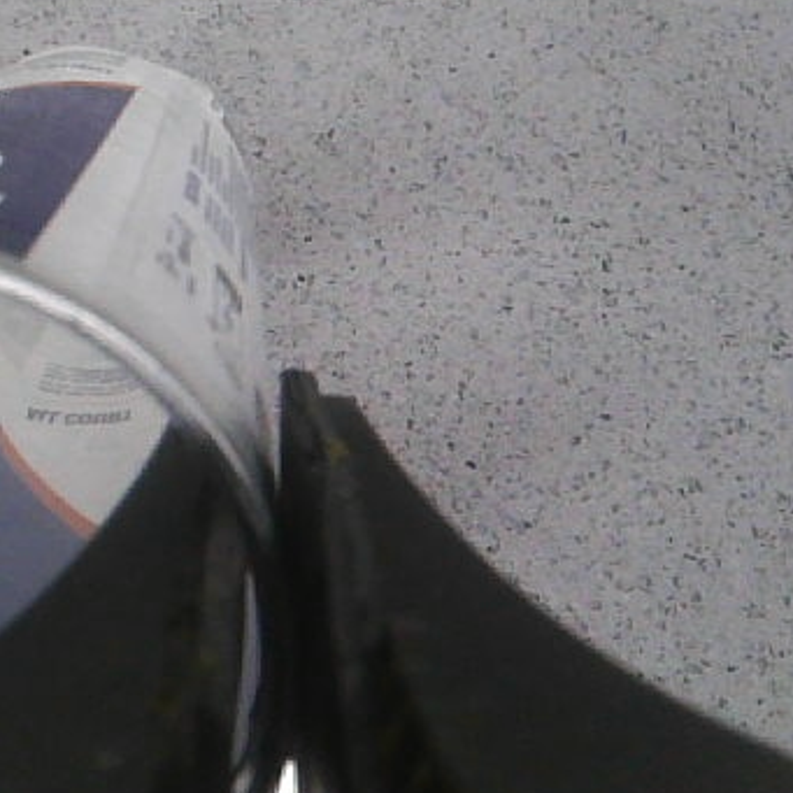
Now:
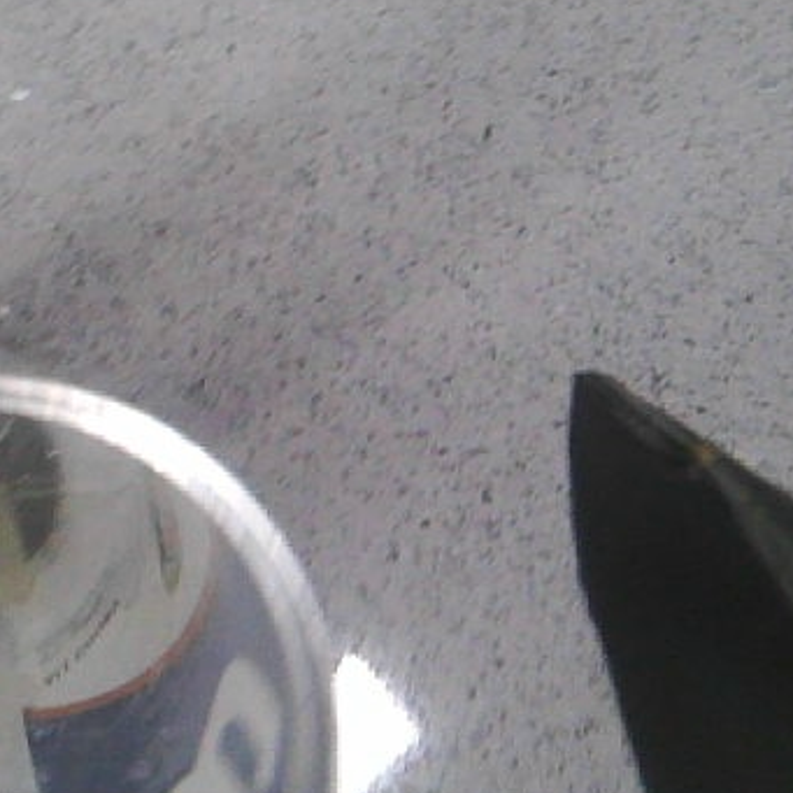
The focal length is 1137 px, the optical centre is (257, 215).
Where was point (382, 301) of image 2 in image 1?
[512, 76]
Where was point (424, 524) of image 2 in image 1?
[537, 285]
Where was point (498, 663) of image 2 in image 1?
[601, 421]
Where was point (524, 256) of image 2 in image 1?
[662, 48]
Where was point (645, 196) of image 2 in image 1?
out of view
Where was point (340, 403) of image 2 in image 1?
[462, 166]
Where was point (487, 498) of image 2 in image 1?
[603, 269]
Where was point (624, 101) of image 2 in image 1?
out of view
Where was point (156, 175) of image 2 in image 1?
out of view
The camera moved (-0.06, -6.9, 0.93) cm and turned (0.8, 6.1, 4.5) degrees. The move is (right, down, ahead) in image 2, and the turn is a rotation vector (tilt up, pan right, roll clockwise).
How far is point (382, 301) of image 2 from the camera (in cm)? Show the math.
Same point in image 1: (512, 76)
Lens distortion: small
Without the rotation = (512, 76) rotated by (-0.8, -6.1, -4.5) degrees = (376, 80)
Shift in y = 80 - 301 = -221 px
Pixels from centre = 80 - 215 = -135 px
Depth = (focal length * move down - pixels from centre * move ahead) / shift = (1137 * (-6.9) - (-135) * 0.93) / (-221) = (-7845.3 - (-125.55)) / (-221) = -7719.75 / (-221) = 34.9 cm
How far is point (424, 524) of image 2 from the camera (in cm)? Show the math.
Same point in image 1: (537, 285)
Lens distortion: small
Without the rotation = (537, 285) rotated by (-0.8, -6.1, -4.5) degrees = (417, 282)
Shift in y = 282 - 524 = -242 px
Pixels from centre = 282 - 215 = 67 px
Depth = (focal length * move down - pixels from centre * move ahead) / shift = (1137 * (-6.9) - 67 * 0.93) / (-242) = (-7845.3 - 62.31) / (-242) = -7907.61 / (-242) = 32.7 cm
